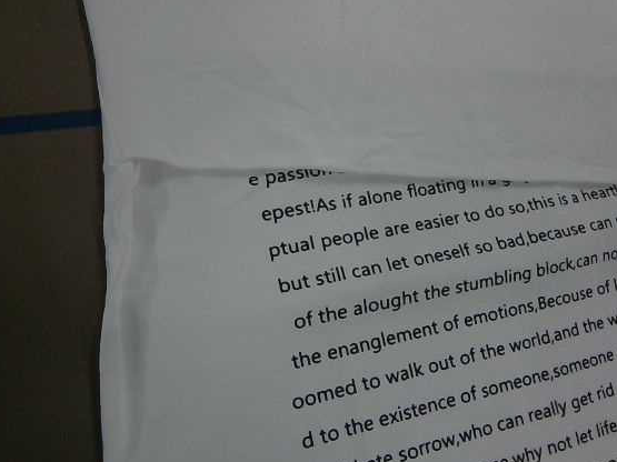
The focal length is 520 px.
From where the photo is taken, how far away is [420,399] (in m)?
0.314

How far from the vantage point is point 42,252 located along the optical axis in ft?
0.902

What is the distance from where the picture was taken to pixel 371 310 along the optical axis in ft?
1.040

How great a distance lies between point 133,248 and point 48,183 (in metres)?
0.059

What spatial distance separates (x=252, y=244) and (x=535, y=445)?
0.722 ft

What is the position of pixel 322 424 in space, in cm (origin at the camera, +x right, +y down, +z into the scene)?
(0.8, 11.2, 29.6)

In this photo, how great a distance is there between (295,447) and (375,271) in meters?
0.114

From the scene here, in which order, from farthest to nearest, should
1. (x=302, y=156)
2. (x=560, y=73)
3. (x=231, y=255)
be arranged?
(x=560, y=73) → (x=302, y=156) → (x=231, y=255)

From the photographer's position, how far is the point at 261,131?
32.0cm

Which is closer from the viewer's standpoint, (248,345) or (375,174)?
(248,345)

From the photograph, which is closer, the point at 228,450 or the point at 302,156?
the point at 228,450

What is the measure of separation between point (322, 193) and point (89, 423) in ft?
0.608

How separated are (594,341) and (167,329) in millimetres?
282

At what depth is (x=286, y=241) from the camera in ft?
1.022

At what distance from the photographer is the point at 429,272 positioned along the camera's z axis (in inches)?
13.03

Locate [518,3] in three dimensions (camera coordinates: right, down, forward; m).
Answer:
(0.155, -0.168, 0.392)

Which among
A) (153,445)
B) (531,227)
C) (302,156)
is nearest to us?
(153,445)

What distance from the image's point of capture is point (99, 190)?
0.290 meters

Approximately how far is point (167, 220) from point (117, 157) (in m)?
0.046

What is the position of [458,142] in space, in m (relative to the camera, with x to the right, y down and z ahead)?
(0.101, -0.060, 0.355)

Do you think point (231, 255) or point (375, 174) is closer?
point (231, 255)

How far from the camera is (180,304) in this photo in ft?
0.944

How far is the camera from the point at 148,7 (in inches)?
12.50
